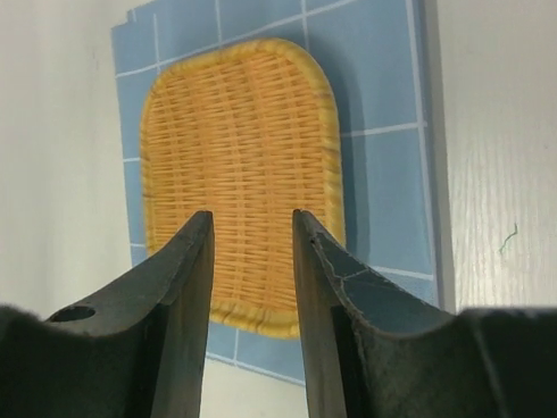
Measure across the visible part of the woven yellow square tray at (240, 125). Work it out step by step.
Real size: about 19.5 cm
Opposite edges: (234, 46), (250, 329)
Apparent size = sqrt((250 - 234)^2 + (329 - 46)^2) = 283 px
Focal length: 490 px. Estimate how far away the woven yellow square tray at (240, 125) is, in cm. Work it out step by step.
Distance = focal length * real size / apparent size = 490 * 19.5 / 283 = 33.8 cm
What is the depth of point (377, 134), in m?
0.286
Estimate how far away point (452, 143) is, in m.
0.258
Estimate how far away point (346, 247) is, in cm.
30.4
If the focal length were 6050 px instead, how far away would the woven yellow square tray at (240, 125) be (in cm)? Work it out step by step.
Distance = focal length * real size / apparent size = 6050 * 19.5 / 283 = 416.9 cm
